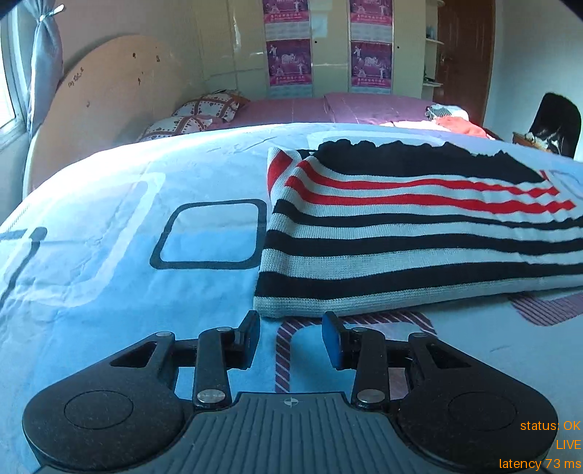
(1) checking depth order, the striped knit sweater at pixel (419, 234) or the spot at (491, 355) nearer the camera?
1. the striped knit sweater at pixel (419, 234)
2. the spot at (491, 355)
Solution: 2
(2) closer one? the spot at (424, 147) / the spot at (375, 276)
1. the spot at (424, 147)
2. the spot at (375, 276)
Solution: 2
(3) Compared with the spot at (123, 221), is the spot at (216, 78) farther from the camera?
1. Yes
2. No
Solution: 1
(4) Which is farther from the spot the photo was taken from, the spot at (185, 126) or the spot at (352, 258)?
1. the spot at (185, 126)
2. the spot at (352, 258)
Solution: 1
